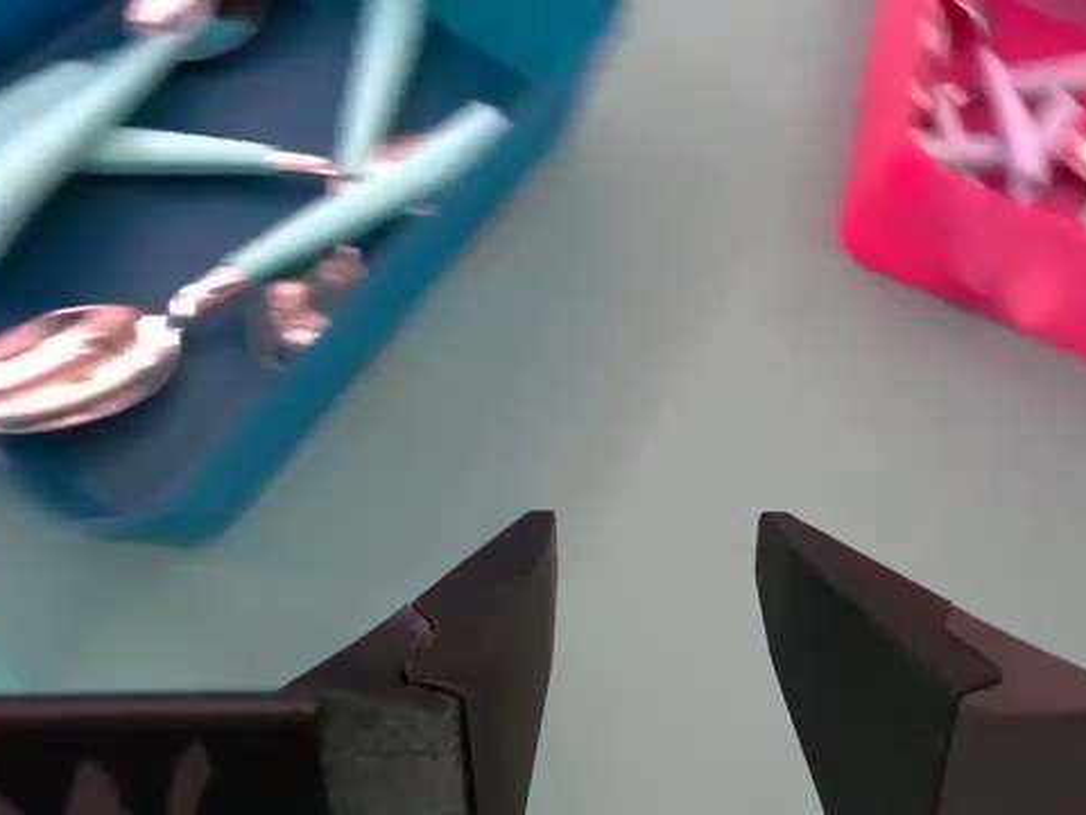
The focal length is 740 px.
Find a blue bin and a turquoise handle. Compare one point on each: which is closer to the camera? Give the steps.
Blue bin: pixel (492, 46), depth: about 31.5 cm
Turquoise handle: pixel (347, 213), depth: about 25.2 cm
Compare the depths: 25.2 < 31.5
Answer: turquoise handle
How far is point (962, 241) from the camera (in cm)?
28.6
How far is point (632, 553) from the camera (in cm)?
25.2
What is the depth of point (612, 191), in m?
0.30
